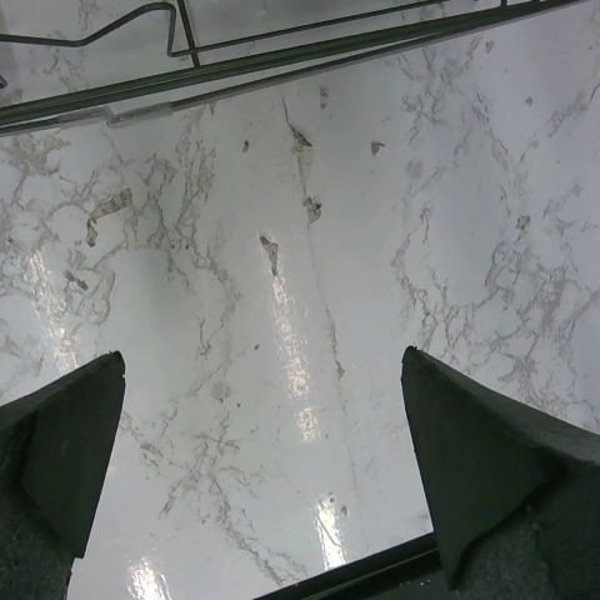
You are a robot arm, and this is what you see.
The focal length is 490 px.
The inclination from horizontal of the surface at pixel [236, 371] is 0 degrees.
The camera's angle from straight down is 21 degrees.
